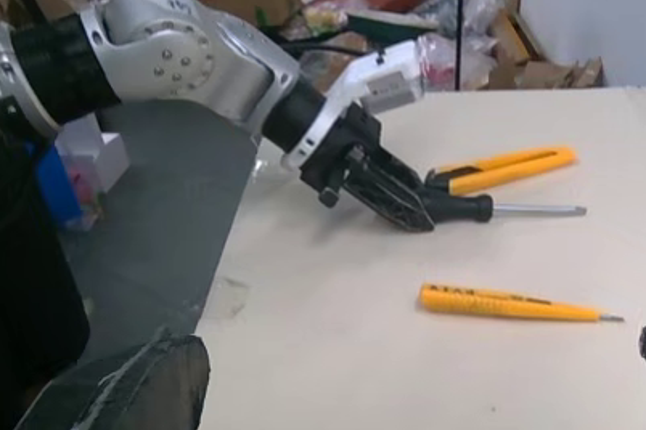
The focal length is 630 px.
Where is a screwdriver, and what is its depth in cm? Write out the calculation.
Pixel: (447, 299)
Edge pixels: (419, 296), (619, 316)
Size in the image = √((619 − 419)² + (316 − 296)²) = 201 px
Actual size ≈ 12.2 cm
Depth = focal length × actual size ÷ size in the image = 630 × 12.2 ÷ 201 = 38.2 cm
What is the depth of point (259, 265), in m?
0.433
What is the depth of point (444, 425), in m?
0.320
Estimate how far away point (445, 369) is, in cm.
35.3
